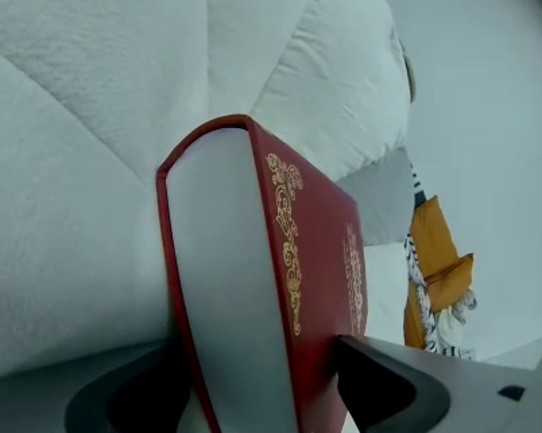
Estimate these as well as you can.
Query: I'd like the distance from the camera to the point at (285,64).
Result: 24.6 cm
Query: I'd like the distance from the camera to the point at (181,304).
Result: 7.0 cm
Query: I'd like the distance from the camera to the point at (398,228).
Result: 49.4 cm
Query: I'd like the distance from the camera to the point at (166,235).
Result: 7.5 cm
Query: I'd like the distance from the camera to the point at (388,193).
Result: 46.5 cm
Query: I'd like the distance from the camera to the point at (415,143).
Result: 131.7 cm
Query: How far apart, point to point, are the point at (285,64) and the point at (166,235)?
Result: 28.1 cm
